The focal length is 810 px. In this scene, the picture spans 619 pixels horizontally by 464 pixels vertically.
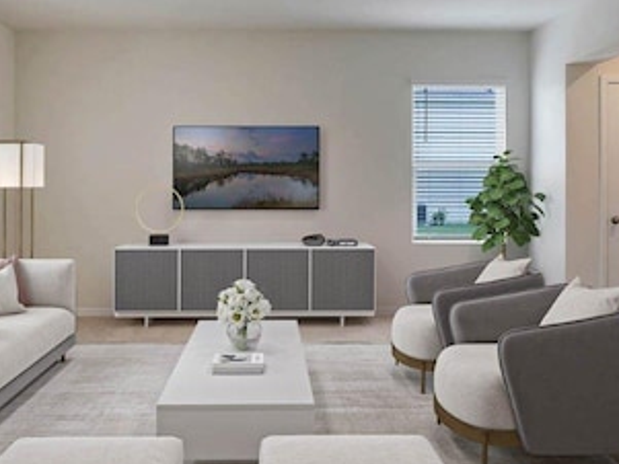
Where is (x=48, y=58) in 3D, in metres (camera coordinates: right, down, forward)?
(-2.44, -1.62, 7.49)

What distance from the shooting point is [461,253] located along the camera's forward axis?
306 inches

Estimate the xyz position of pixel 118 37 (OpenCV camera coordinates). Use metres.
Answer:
(-1.79, -1.81, 7.52)

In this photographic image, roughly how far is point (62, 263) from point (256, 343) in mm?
1929

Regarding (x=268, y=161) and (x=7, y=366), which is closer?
(x=7, y=366)

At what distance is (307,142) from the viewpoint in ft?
25.0

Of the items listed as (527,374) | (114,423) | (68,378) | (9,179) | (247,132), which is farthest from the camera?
(247,132)

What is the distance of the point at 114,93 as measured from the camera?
7.54 metres

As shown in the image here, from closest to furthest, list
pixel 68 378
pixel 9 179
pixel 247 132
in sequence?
1. pixel 68 378
2. pixel 9 179
3. pixel 247 132

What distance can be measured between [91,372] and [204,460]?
2.07 meters

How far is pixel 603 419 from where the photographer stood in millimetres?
3335

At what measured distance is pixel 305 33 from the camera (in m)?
7.60

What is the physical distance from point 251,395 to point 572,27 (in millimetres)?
4651

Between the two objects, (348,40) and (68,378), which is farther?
(348,40)

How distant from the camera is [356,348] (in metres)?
6.05

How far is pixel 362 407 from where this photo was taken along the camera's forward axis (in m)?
4.38

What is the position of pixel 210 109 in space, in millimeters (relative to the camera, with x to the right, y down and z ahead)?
(-933, -1147, 7600)

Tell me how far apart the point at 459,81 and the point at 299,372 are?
4649mm

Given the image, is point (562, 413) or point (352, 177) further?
point (352, 177)

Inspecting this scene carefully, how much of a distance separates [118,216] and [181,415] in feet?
15.1

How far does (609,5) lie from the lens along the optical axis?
5969 mm

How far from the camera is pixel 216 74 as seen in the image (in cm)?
758

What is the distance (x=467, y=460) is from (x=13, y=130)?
556 cm
